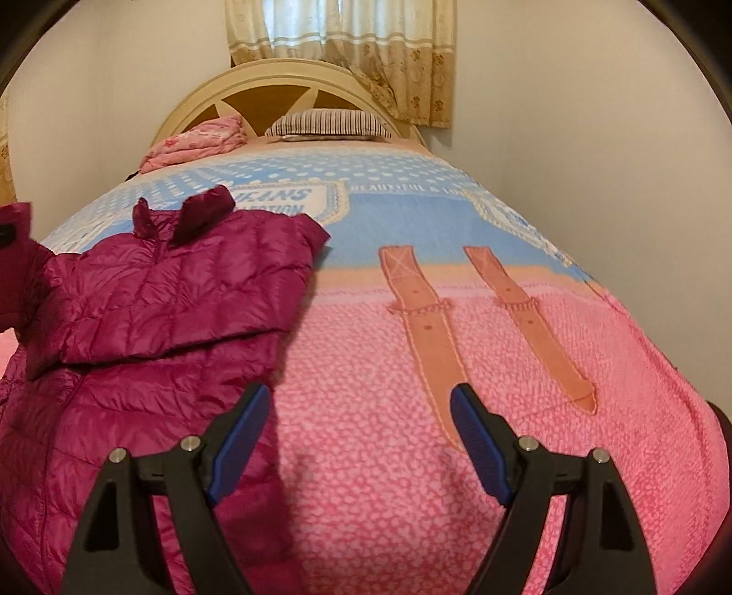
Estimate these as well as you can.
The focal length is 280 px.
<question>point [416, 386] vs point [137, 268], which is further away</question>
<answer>point [137, 268]</answer>
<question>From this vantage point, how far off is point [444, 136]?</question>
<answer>150.2 centimetres</answer>
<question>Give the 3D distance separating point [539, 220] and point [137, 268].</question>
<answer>173.0 centimetres</answer>
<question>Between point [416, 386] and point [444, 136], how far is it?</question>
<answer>185.2 centimetres</answer>
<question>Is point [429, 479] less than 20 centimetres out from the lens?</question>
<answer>yes</answer>
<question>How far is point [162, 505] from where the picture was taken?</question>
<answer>10.4 centimetres</answer>
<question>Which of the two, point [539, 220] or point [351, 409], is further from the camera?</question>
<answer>point [539, 220]</answer>
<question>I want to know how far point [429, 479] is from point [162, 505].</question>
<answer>16.1 centimetres</answer>
